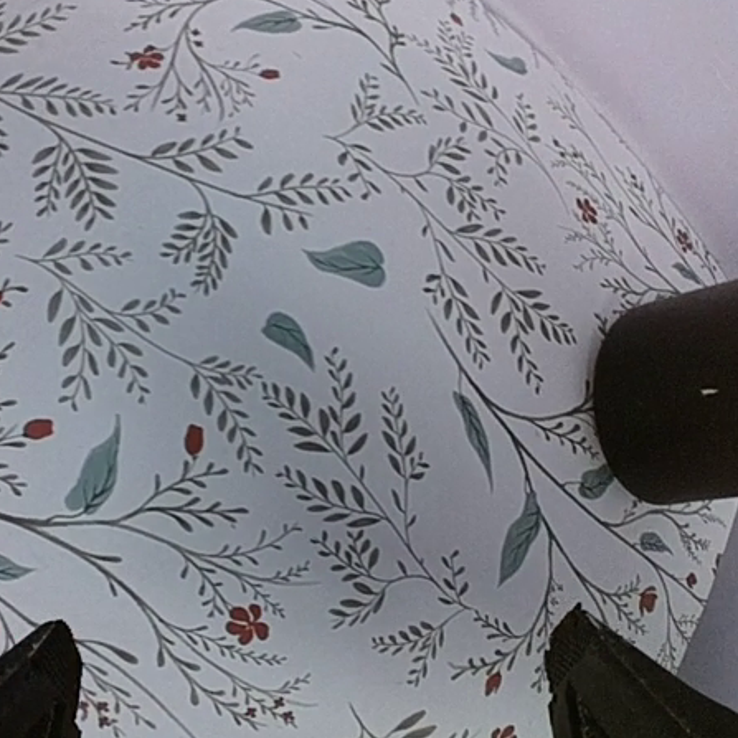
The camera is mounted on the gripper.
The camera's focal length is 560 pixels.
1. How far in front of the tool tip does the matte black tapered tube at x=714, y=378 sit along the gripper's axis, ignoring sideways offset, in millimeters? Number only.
88
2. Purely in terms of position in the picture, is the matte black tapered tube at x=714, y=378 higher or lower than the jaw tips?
higher
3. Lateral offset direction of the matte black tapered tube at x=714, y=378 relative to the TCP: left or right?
right
